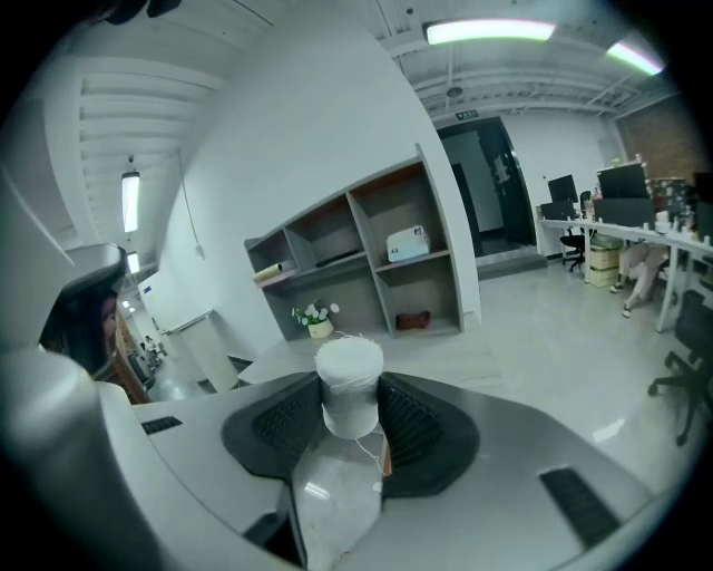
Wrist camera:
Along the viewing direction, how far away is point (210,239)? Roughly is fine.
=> 108 cm
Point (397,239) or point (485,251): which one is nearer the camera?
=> point (397,239)
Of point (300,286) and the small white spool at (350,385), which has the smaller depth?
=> the small white spool at (350,385)
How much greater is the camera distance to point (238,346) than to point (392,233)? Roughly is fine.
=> 87 cm
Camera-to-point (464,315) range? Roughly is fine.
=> 57 cm
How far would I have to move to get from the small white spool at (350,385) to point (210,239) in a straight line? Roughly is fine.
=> 160 cm
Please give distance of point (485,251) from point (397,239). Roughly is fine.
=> 304 cm
